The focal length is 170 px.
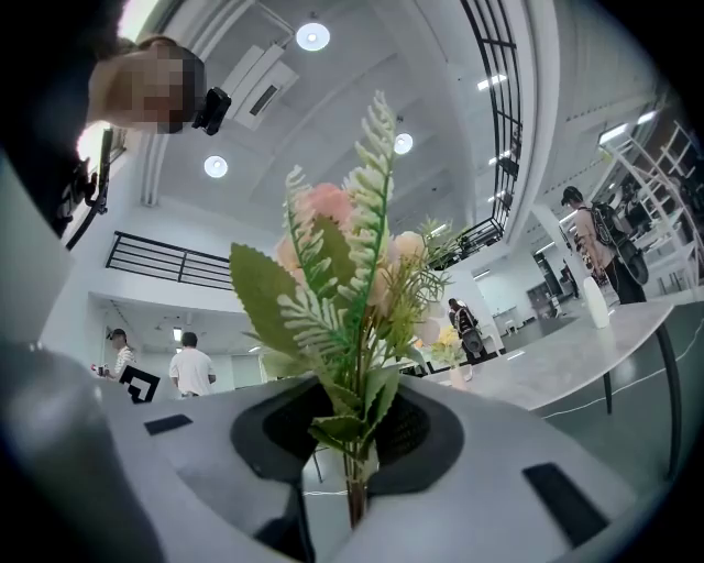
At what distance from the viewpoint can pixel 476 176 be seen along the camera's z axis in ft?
15.756

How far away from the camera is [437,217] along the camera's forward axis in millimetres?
6695

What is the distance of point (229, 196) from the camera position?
12.435 ft

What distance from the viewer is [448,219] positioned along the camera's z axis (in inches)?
268.93

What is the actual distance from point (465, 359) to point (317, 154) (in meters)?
6.276

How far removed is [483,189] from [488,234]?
2.695 meters

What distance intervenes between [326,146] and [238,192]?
9.100 feet

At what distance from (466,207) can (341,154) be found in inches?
232.83

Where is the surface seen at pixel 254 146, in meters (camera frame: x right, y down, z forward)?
(-2.378, -3.417, 3.035)

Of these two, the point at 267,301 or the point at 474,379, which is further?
the point at 474,379

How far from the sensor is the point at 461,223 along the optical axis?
279.20 inches

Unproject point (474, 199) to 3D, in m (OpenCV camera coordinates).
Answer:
(5.362, -3.748, 5.789)

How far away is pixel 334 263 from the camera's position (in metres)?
0.118

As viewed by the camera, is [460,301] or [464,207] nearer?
[460,301]

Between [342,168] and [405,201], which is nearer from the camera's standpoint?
[342,168]

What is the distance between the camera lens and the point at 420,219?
6771 millimetres

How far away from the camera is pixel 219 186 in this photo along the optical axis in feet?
11.292
